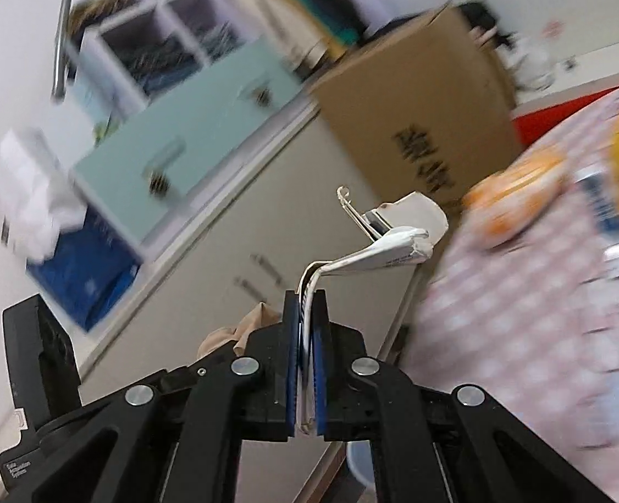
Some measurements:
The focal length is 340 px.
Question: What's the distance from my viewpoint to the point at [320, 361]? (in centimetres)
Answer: 8.8

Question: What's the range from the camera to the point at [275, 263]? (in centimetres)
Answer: 82.1

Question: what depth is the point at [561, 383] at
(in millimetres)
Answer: 138

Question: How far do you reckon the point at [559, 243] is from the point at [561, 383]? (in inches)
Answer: 4.3

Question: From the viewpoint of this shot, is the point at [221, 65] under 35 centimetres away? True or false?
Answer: False.

